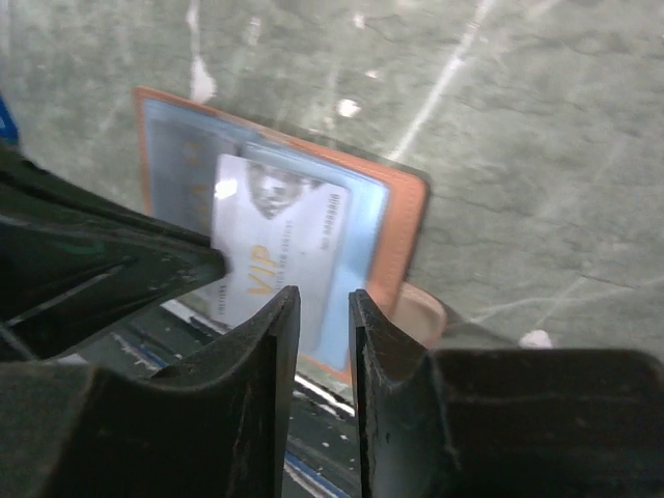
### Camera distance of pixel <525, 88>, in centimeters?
11.7 cm.

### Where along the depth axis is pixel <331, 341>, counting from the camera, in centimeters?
18.5 cm.

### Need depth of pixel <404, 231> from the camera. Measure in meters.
0.150 m.

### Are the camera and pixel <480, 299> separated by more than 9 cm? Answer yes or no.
Yes.

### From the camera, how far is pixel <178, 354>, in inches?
10.8 in.

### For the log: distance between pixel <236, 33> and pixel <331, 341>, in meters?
0.138 m.

